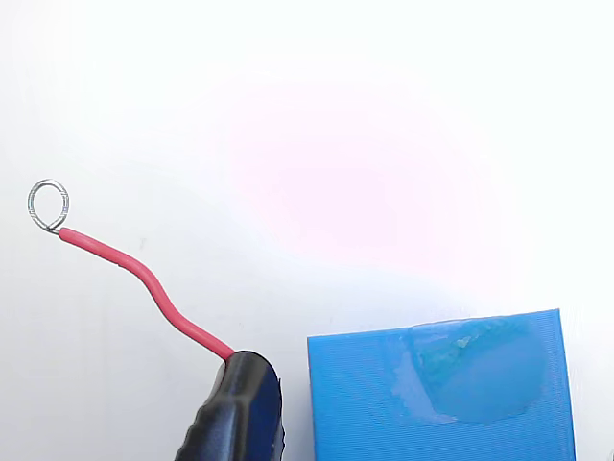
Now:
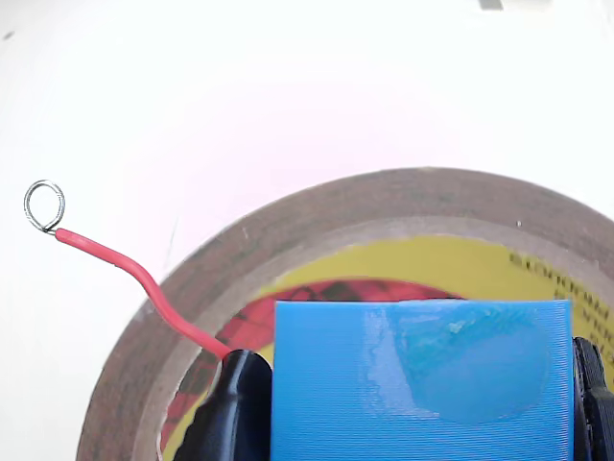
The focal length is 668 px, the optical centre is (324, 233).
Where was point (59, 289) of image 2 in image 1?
out of view
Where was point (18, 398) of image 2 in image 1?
out of view
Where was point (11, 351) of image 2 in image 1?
out of view
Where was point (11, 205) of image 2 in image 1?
out of view
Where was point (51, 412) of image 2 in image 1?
out of view
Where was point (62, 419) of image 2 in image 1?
out of view
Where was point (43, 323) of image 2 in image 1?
out of view
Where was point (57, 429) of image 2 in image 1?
out of view
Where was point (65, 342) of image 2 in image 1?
out of view
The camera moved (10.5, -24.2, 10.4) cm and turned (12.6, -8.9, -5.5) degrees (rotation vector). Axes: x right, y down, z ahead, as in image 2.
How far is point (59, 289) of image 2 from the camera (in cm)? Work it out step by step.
In image 1: out of view, so can't triangulate
Depth ~ 24.0 cm
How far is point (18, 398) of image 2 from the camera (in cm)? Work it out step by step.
In image 1: out of view, so can't triangulate
Depth ~ 21.9 cm
